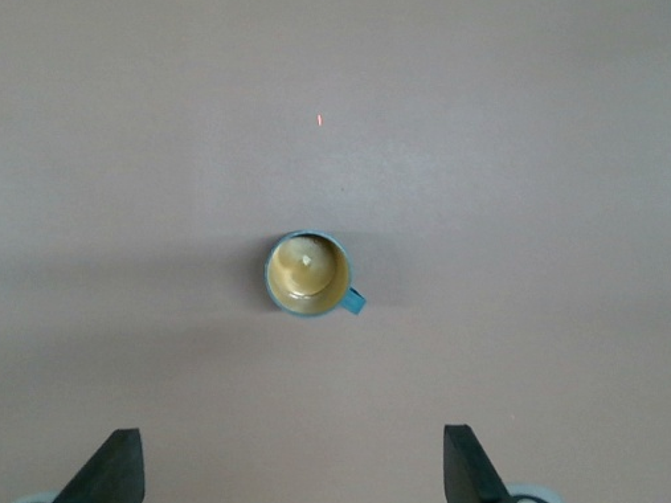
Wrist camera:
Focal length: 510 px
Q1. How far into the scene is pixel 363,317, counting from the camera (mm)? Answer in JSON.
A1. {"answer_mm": 582}

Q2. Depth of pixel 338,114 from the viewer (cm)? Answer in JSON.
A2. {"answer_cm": 56.2}

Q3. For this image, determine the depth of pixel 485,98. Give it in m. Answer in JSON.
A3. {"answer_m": 0.575}

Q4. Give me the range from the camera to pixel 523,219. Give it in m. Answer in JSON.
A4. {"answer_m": 0.590}

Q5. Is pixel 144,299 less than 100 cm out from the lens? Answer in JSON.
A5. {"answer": true}

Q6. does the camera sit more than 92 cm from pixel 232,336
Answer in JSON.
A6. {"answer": false}

